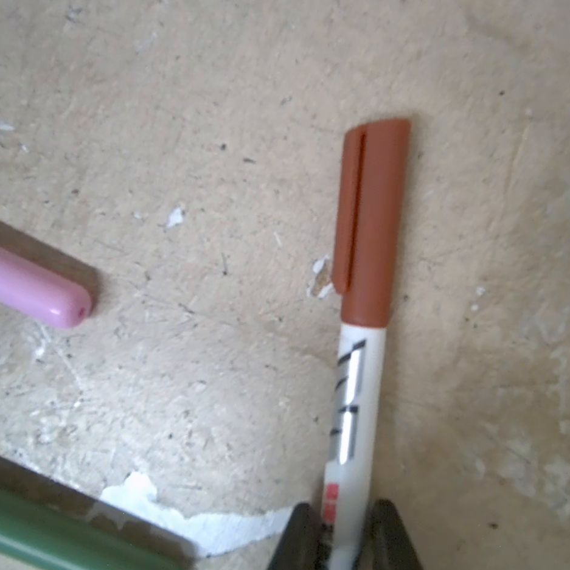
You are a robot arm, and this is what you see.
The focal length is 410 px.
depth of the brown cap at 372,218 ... 8.7 cm.
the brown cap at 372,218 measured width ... 1.4 cm.
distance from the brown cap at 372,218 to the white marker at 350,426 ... 4.2 cm.
